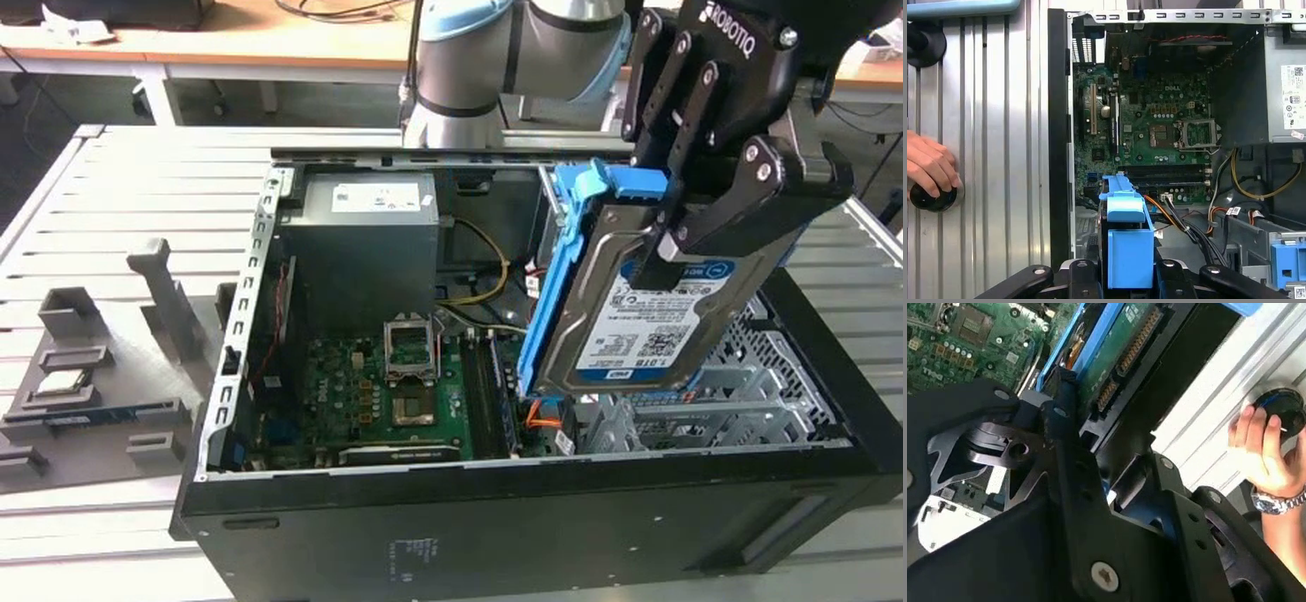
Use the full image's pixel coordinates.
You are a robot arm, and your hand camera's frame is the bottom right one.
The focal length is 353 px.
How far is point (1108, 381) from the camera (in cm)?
12.1
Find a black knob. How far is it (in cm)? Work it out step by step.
Location: (1278, 407)
Edges: (1269, 390), (1299, 431)
Span in pixels = √((1299 - 1269)² + (431 - 390)²) = 51 px
True span ≈ 5.9 cm
Depth = focal length · true span / span in pixels = 353 · 5.9 / 51 = 40.8 cm
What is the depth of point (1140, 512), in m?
0.116
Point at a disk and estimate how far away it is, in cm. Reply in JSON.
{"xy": [1139, 320], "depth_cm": 11.4}
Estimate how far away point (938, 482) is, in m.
0.097
